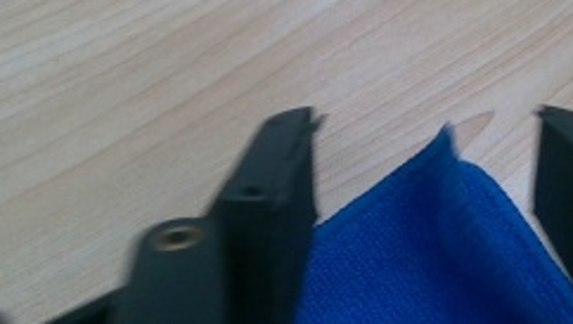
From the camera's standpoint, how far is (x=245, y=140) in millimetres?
178

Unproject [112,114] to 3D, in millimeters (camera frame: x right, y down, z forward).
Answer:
(-58, -17, 186)

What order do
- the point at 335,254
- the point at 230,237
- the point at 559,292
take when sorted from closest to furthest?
the point at 230,237 → the point at 559,292 → the point at 335,254

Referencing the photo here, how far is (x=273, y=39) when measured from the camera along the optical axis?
0.644ft

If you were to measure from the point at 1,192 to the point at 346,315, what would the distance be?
11.5 cm

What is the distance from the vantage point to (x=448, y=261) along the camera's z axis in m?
0.137

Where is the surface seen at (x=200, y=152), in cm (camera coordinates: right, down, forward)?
(-2.8, -0.3, 17.7)

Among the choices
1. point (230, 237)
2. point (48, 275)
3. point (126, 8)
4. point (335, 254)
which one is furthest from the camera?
point (126, 8)

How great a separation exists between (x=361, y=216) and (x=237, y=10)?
10.2cm

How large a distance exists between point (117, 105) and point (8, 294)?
0.213ft

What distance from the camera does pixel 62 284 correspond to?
0.161m

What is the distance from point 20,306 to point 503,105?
0.163 m

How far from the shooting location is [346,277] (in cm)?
13.8

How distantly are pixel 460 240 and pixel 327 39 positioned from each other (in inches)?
3.74

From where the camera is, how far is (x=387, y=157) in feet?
0.561

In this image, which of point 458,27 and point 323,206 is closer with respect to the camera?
point 323,206

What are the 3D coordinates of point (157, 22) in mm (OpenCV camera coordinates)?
(-48, -54, 203)

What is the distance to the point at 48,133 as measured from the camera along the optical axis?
18.4 centimetres

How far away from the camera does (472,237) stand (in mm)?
136

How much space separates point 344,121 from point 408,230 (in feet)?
0.164

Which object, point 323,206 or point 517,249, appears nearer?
point 517,249

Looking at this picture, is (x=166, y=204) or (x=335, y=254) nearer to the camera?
(x=335, y=254)

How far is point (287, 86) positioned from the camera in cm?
18.6
